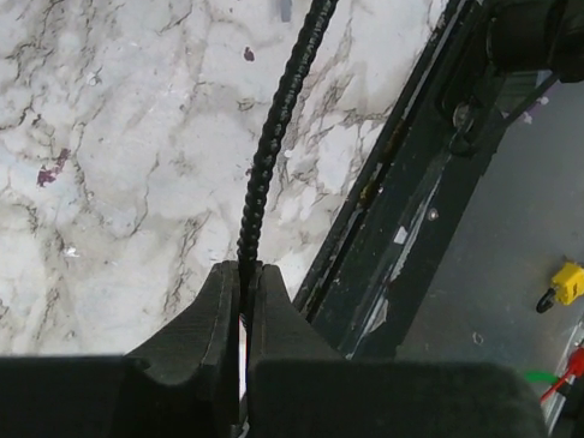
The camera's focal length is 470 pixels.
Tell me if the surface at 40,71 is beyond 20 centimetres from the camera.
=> yes
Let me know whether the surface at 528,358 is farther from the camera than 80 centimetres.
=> no
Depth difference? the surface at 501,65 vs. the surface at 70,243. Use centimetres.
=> 18.2 centimetres
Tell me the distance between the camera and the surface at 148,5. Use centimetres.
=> 27.1 centimetres
